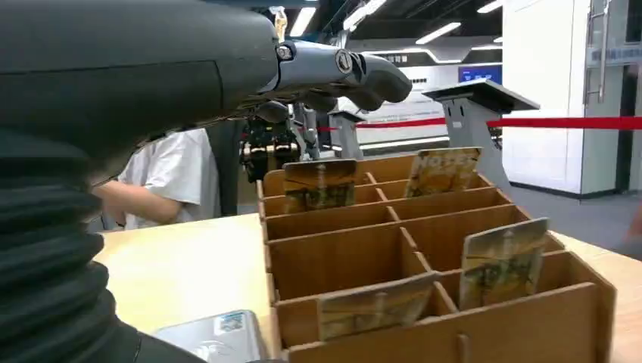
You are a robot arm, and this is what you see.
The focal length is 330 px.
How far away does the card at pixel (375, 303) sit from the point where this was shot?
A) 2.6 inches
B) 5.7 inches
B)

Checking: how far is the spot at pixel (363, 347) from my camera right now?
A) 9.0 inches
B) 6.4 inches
B)

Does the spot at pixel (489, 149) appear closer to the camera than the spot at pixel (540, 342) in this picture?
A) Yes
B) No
B)

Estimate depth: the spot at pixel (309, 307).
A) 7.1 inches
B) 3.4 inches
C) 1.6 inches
A)

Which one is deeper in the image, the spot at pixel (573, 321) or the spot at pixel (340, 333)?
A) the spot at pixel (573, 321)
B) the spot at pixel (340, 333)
A)

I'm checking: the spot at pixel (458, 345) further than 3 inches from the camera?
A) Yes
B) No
A)

